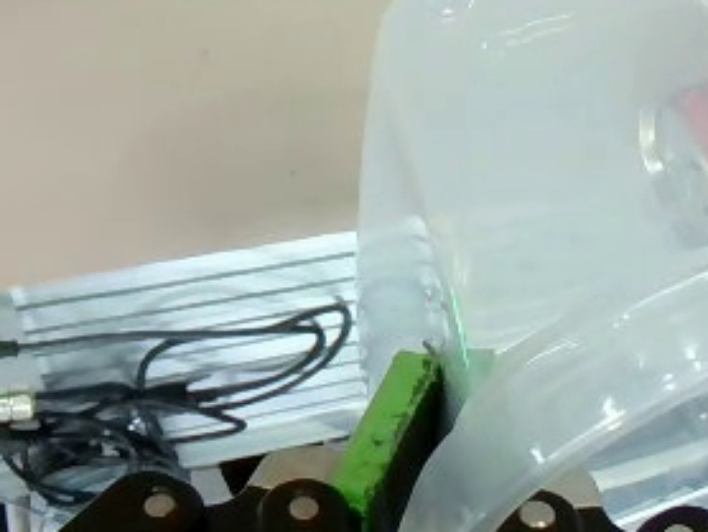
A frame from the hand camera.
[request] please estimate depth for the spot at x=151, y=222
Report lengths in cm.
[reply] 37.8
[request] please estimate depth for the spot at x=314, y=164
Report lengths in cm.
[reply] 37.5
[request] please estimate depth for the spot at x=202, y=360
Report lengths in cm.
[reply] 71.2
